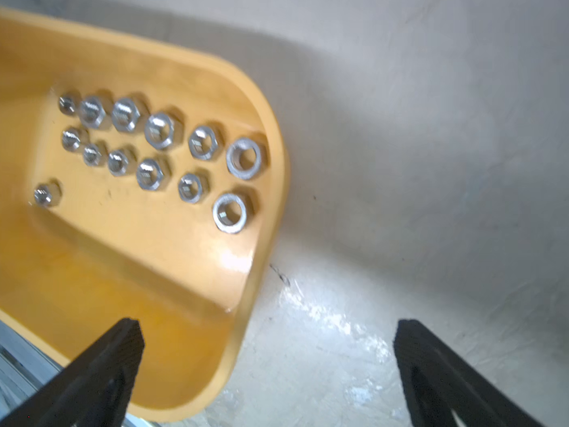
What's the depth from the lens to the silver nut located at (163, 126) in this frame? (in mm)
The silver nut located at (163, 126) sits about 205mm away.
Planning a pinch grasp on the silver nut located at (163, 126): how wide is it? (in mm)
It measures about 28mm.
